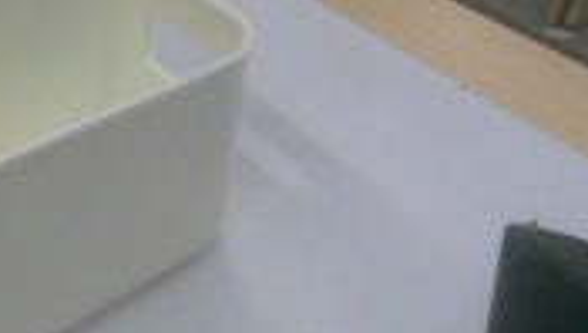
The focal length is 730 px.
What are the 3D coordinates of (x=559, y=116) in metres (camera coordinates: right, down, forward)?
(0.138, -0.026, 0.429)

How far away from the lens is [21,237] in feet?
0.674

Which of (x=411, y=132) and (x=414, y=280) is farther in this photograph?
(x=411, y=132)

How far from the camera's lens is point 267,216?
31.4cm

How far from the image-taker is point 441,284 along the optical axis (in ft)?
0.980

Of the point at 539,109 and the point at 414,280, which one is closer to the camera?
the point at 414,280

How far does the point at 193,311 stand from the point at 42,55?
0.388ft

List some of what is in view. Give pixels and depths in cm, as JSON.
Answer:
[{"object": "bin wall", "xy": [75, 196], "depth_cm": 21.3}]

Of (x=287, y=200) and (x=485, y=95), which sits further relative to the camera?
(x=485, y=95)

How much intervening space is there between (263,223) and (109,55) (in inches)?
3.79

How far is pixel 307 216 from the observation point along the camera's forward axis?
0.317 metres

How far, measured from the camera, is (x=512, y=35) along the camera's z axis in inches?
19.22

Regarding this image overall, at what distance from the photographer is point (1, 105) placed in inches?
11.00

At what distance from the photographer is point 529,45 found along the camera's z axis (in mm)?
482

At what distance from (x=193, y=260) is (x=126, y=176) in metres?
0.075

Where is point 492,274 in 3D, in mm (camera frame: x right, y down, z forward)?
(76, 43, 306)

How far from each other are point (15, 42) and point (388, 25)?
0.884 ft

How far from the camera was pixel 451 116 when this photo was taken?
0.384 meters
